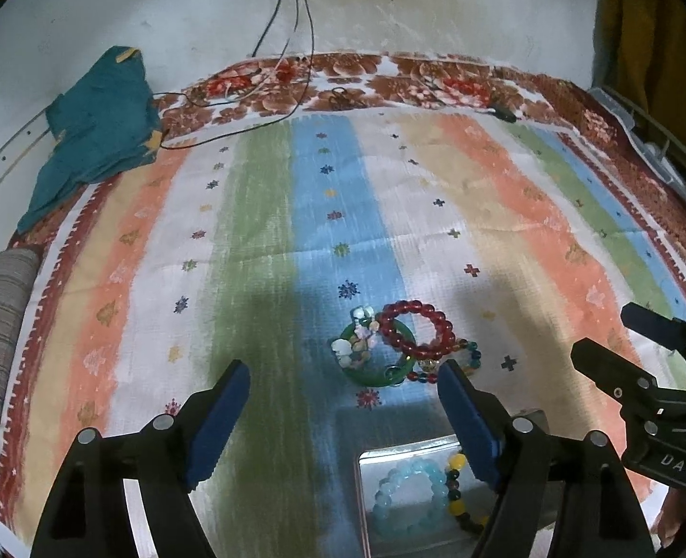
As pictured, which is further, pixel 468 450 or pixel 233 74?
pixel 233 74

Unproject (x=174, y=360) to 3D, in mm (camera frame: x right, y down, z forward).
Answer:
(-171, 82, 257)

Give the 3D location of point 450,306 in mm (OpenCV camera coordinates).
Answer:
(112, 28, 294)

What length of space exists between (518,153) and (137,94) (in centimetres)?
101.9

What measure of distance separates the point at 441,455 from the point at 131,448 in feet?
0.750

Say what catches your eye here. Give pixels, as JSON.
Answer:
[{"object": "yellow garment", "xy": [651, 44]}, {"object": "red bead bracelet", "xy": [417, 330]}, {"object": "green bangle", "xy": [376, 356]}, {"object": "teal cloth", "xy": [97, 130]}, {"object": "multicolour bead bracelet", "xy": [475, 355]}, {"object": "pale blue bracelet", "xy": [408, 496]}]

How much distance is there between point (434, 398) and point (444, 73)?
34.17 inches

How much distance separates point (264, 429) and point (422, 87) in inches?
32.88

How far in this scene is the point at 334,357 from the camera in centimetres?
26.8

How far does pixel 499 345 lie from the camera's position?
264 millimetres

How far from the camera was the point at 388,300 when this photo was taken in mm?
302

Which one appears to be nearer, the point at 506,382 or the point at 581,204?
the point at 506,382

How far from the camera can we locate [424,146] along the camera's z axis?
495 millimetres

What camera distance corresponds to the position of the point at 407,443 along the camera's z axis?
0.218 meters

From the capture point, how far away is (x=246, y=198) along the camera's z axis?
0.410m

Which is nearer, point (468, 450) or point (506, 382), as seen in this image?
point (468, 450)

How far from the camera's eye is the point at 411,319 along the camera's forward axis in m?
0.287

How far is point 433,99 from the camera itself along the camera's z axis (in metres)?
0.640
